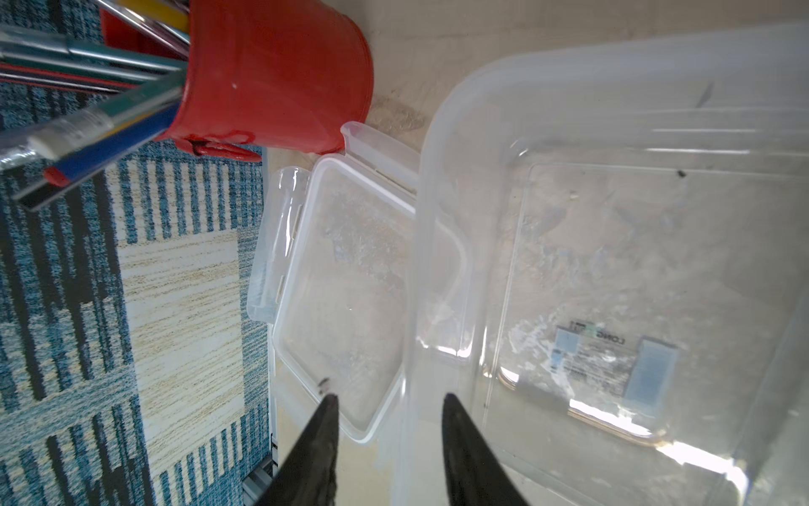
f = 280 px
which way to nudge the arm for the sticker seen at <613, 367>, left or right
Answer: right
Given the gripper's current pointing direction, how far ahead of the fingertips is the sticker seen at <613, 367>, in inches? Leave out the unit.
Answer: 1.4
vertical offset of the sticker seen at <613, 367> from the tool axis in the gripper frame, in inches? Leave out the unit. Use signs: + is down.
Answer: 1.0
